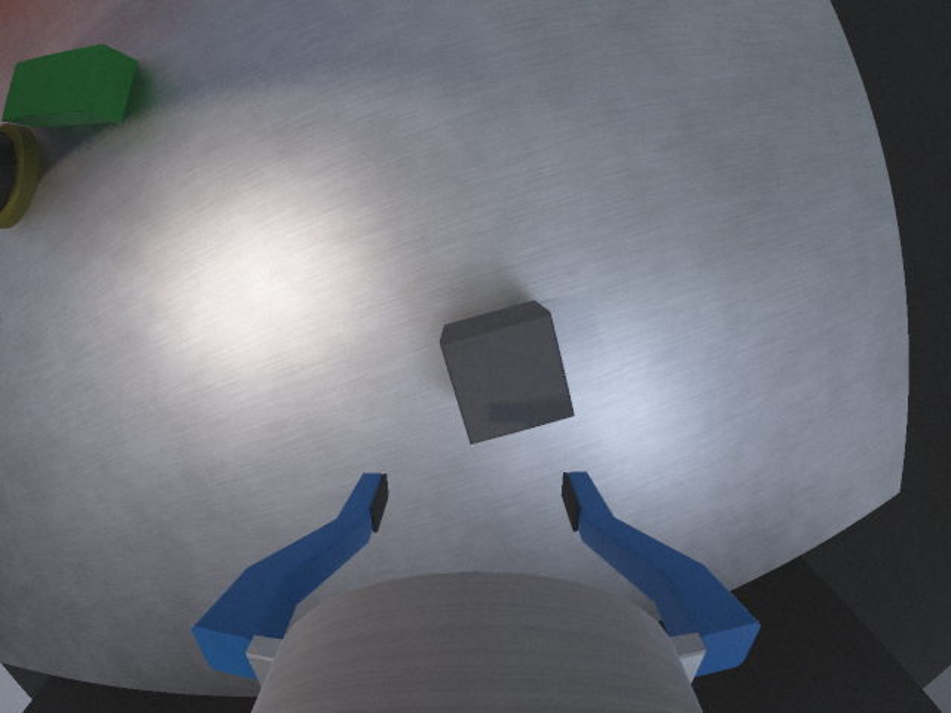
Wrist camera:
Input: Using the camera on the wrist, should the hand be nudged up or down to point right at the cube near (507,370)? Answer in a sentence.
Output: It's up.
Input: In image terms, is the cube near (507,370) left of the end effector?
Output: no
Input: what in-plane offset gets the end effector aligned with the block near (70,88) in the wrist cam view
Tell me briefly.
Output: 264 millimetres to the left and 205 millimetres up, roughly.
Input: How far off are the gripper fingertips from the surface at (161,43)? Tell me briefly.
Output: roughly 349 millimetres
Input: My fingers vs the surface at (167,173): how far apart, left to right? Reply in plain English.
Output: 202 millimetres to the left to line up with the surface at (167,173).
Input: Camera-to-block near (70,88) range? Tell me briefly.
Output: 185 millimetres from the camera.
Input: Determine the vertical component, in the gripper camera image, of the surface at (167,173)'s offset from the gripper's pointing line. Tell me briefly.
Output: 138 millimetres up relative to the gripper axis.
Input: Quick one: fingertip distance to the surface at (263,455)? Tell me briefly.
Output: Something like 198 millimetres.
